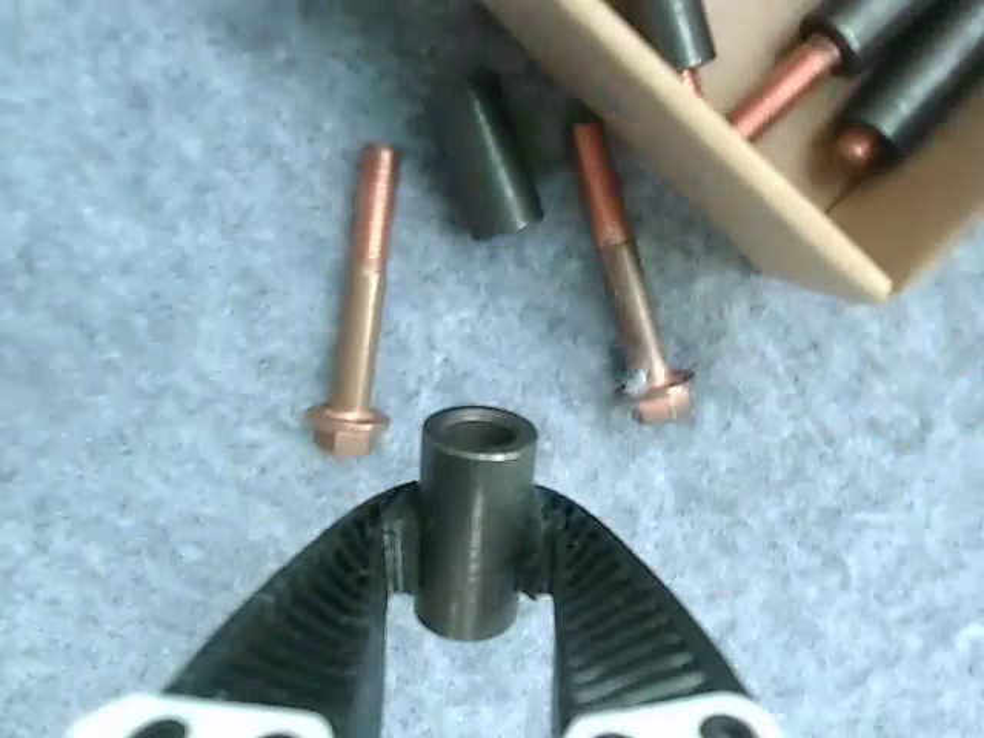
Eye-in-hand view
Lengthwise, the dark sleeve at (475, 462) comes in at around 3.8 cm.
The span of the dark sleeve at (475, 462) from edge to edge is 1.8 cm.
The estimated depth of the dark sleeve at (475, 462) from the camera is 10.5 cm.
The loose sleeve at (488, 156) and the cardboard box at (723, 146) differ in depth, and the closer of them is the cardboard box.
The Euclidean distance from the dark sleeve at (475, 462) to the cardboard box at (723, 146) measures 6.8 cm.
